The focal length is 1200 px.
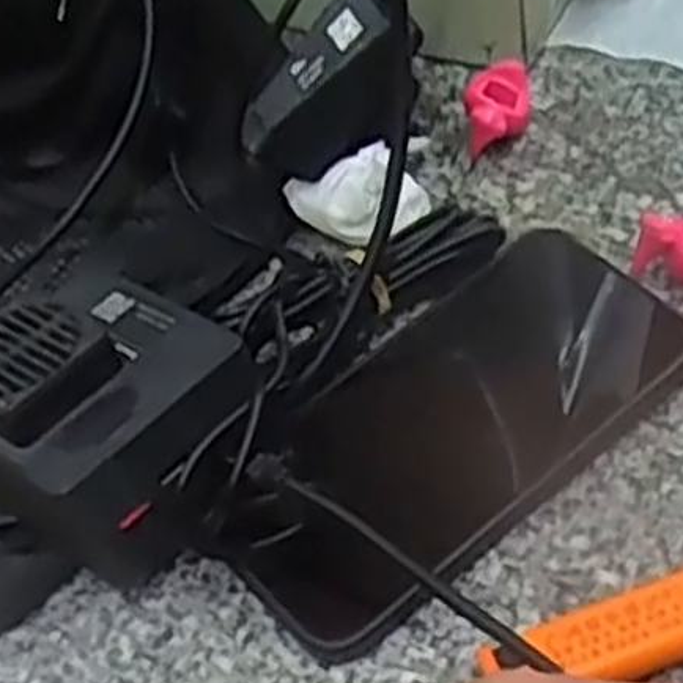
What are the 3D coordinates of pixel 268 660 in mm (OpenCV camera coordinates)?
(-22, 94, 353)

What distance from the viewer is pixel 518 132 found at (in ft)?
1.555

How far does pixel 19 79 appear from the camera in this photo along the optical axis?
1.639 feet

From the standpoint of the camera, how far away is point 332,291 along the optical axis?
0.404 meters

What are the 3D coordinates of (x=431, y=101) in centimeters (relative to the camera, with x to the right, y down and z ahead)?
(3.8, -9.8, 50.3)

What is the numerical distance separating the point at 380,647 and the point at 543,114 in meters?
0.239

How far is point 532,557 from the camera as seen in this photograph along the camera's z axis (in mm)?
358

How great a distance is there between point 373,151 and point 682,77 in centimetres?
13.9

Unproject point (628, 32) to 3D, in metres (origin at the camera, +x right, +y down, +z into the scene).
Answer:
(0.121, -0.129, 0.505)

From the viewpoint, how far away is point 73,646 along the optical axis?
1.210 ft

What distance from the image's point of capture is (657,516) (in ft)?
1.180

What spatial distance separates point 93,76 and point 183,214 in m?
0.067

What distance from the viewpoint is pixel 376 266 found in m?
0.410

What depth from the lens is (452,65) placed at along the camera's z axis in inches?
20.14

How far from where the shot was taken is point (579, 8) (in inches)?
20.51
